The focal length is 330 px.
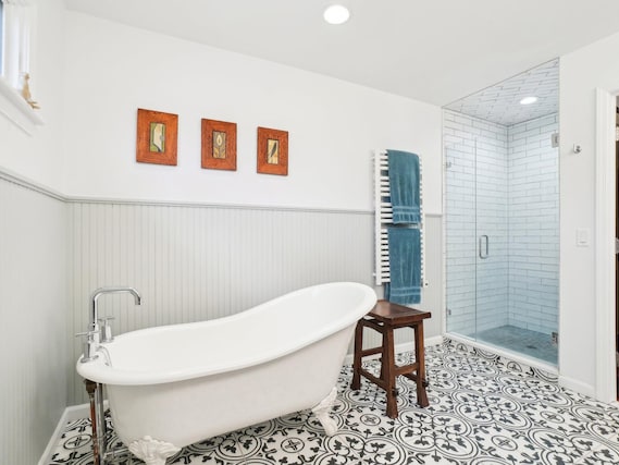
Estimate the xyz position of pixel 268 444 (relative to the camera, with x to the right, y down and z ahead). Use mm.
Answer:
(-218, 1126, 1733)

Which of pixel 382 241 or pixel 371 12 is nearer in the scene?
pixel 371 12

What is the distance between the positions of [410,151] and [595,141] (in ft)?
4.49

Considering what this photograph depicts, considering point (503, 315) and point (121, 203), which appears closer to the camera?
point (121, 203)

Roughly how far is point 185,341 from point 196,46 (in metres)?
1.97

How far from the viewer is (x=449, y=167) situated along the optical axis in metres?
3.35

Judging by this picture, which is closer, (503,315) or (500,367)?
(500,367)

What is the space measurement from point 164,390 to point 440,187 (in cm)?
298

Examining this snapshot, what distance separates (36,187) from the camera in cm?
146

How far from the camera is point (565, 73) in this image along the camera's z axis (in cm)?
237

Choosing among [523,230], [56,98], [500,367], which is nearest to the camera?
[56,98]

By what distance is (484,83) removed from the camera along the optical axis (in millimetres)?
2827

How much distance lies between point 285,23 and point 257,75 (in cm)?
50

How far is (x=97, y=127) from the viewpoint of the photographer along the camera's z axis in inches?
80.0

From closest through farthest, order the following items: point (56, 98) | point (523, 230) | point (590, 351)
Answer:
1. point (56, 98)
2. point (590, 351)
3. point (523, 230)

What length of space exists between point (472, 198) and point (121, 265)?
329 centimetres

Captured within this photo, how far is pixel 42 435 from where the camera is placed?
155cm

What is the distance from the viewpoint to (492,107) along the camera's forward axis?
3.27m

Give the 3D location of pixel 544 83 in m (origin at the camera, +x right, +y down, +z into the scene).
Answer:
(2.02, -1.28, 2.79)

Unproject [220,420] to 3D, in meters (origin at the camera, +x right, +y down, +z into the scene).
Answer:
(-0.40, 0.84, 1.47)

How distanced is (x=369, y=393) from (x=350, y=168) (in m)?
1.79

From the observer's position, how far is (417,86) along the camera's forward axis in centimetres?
292

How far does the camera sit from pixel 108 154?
2060mm
